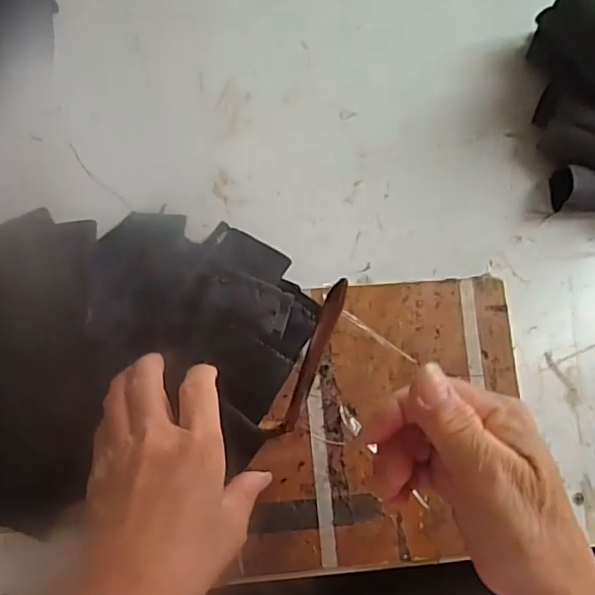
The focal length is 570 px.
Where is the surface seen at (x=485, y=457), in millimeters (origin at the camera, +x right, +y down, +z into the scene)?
(76, 66, 224)

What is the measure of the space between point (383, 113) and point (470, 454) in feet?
0.95

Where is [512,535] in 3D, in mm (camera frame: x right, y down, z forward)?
(86, 95, 216)

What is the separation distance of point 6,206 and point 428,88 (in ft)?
1.01

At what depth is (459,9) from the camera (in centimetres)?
47.6

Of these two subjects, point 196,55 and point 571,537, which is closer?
point 571,537

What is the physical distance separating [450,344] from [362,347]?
5.9cm

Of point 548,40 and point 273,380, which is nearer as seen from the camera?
point 273,380

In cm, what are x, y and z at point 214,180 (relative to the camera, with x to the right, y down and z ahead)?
(-5.8, -7.6, 41.3)

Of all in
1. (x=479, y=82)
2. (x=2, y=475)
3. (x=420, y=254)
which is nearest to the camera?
(x=2, y=475)

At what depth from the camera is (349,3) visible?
1.538ft

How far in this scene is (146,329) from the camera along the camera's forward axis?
0.35m

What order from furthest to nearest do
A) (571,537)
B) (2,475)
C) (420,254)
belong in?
1. (420,254)
2. (2,475)
3. (571,537)

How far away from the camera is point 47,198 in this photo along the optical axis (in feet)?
1.30

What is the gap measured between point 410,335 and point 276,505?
0.462ft

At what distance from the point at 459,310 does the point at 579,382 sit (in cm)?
9.8

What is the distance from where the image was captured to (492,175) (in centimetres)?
43.4

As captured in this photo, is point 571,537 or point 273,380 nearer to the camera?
point 571,537

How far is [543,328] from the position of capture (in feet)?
1.31

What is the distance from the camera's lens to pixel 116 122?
420mm

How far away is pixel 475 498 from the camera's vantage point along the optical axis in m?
0.23

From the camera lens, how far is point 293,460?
0.34m

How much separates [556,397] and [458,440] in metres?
0.19
